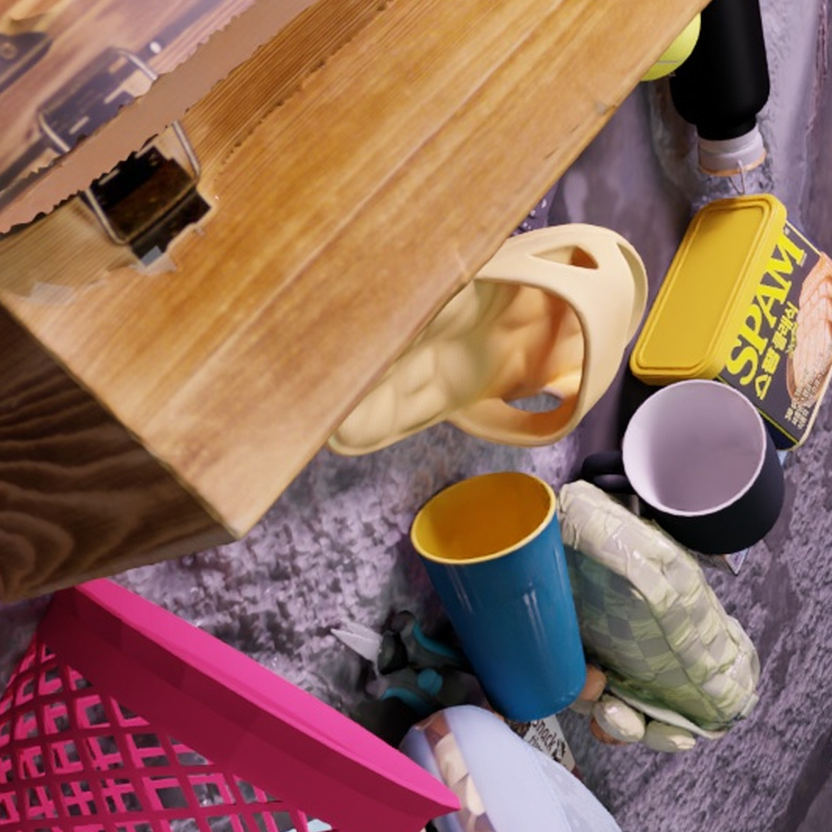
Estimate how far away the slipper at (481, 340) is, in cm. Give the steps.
Edges: (566, 225), (365, 454)
Real span across the view ≈ 15.7 cm
Span in pixels = √((566 − 365)² + (454 − 225)²) = 305 px
Focal length ≈ 1430 px
Depth = focal length × real span ÷ span in pixels = 1430 × 15.7 ÷ 305 = 73.6 cm
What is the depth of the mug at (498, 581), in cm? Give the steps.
Edges: (476, 475), (521, 722)
Real span across the view ≈ 13.6 cm
Span in pixels = √((521 − 476)² + (722 − 475)²) = 251 px
Depth = focal length × real span ÷ span in pixels = 1430 × 13.6 ÷ 251 = 77.5 cm
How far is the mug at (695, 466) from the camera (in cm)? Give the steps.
Edges: (632, 415), (780, 515)
Real span across the view ≈ 10.8 cm
Span in pixels = √((780 − 632)² + (515 − 415)²) = 179 px
Depth = focal length × real span ÷ span in pixels = 1430 × 10.8 ÷ 179 = 86.3 cm
